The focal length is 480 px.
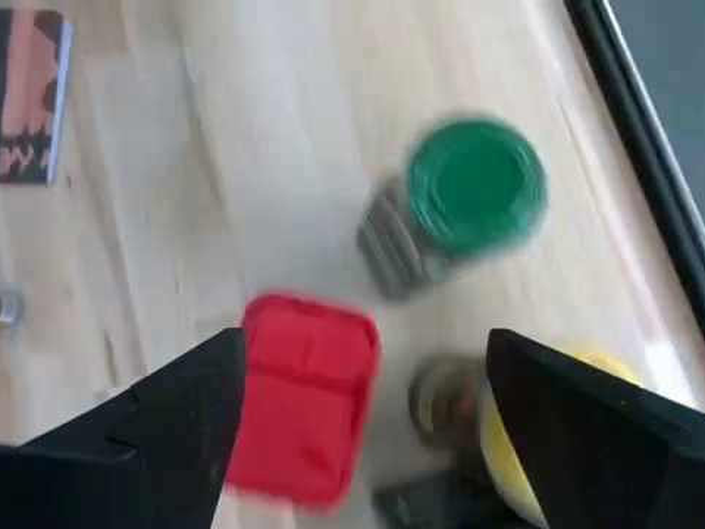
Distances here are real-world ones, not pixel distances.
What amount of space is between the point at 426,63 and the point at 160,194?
0.240m

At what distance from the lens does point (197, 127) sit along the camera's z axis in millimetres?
404

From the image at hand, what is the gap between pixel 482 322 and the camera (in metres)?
0.247

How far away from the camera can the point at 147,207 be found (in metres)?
0.386

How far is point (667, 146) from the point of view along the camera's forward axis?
1.406ft

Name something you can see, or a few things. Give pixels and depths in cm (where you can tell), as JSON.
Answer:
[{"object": "yellow-lidded jar", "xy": [501, 444]}, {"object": "red-topped tin", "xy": [304, 385]}, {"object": "green-lidded jar", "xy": [475, 180], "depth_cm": 15.3}]

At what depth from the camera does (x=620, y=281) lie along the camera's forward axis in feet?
1.367

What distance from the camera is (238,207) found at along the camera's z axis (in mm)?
246

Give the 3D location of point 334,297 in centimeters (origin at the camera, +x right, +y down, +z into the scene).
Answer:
(-1.0, 1.7, 24.2)

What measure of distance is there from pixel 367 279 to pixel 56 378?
0.892ft

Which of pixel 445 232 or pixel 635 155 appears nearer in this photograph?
pixel 445 232

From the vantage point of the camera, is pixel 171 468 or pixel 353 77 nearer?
pixel 171 468

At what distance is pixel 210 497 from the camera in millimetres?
81

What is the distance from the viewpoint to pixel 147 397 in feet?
0.224

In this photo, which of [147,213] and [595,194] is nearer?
[147,213]

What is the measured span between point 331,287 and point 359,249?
0.082ft

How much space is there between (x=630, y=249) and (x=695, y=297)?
0.210 ft

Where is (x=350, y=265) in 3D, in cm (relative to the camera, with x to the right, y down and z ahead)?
(-0.2, 0.0, 24.6)
